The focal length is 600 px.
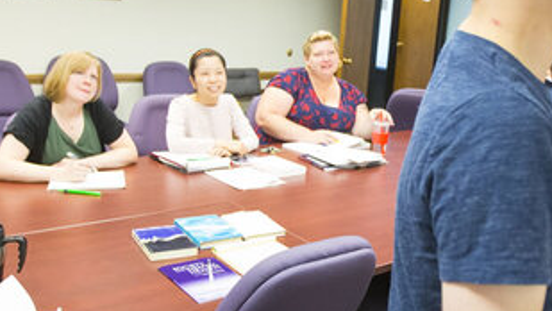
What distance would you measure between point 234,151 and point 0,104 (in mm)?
2649

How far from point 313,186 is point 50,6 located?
11.4 feet

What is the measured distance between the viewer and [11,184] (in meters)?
2.41

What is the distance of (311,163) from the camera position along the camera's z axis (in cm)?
286

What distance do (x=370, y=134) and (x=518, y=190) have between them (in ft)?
9.89

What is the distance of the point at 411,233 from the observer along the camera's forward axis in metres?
0.68

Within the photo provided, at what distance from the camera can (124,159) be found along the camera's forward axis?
2.72 metres

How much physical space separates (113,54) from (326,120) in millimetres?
2675

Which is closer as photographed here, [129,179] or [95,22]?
[129,179]

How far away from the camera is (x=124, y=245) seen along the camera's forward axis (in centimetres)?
190

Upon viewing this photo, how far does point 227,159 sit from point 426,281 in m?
2.15

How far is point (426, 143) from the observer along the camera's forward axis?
635mm

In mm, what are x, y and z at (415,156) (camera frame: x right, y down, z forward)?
(158, 1, 666)

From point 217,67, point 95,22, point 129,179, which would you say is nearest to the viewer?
point 129,179

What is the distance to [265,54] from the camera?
6.27 metres

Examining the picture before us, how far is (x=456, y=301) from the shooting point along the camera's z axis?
23.5 inches

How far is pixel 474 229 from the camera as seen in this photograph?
0.57 meters

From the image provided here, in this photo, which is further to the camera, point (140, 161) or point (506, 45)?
point (140, 161)

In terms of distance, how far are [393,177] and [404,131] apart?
1.30 metres

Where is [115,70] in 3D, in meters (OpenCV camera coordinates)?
(-1.33, -0.75, 5.51)

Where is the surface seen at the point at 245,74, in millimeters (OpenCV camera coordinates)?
(-269, -806, 6021)

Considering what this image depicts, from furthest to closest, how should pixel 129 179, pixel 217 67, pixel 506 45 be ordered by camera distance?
pixel 217 67 → pixel 129 179 → pixel 506 45

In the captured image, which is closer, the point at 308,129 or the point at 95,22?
the point at 308,129
